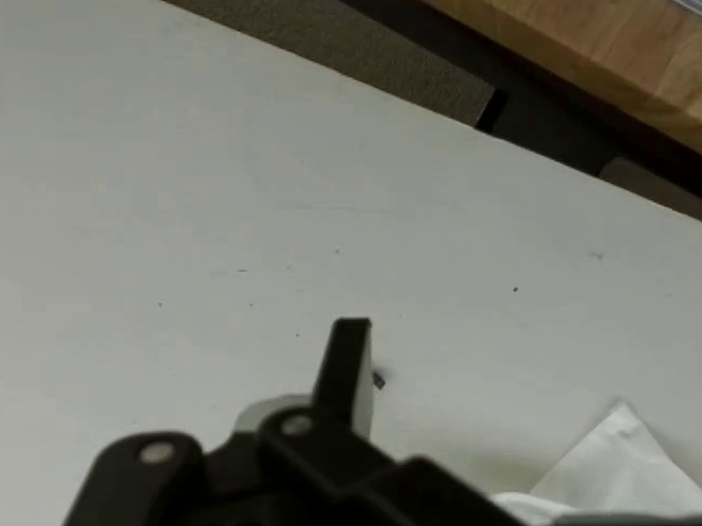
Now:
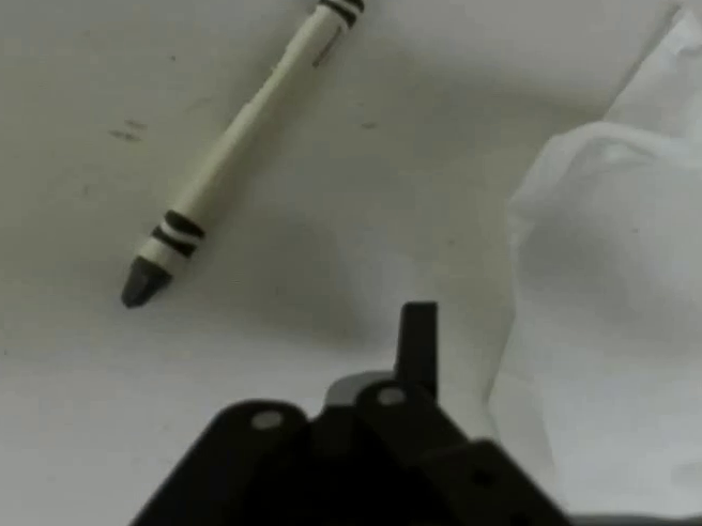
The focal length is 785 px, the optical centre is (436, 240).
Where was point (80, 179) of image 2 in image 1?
hidden
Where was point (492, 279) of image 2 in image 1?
out of view
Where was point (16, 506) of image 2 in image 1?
out of view
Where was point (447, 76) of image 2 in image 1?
[430, 432]
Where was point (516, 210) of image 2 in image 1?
out of view
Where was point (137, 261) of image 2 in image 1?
out of view
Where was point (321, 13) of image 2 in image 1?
hidden
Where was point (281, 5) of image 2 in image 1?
hidden
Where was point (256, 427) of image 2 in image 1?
on the gripper
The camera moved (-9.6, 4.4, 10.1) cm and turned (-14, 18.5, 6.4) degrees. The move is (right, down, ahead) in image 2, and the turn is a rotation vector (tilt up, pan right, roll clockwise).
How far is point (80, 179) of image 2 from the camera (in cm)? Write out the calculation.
Match in image 1: hidden, so can't triangulate
Depth ≈ 15.3 cm
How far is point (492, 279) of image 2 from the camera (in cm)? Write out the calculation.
Match in image 1: out of view, so can't triangulate
Depth ≈ 19.4 cm
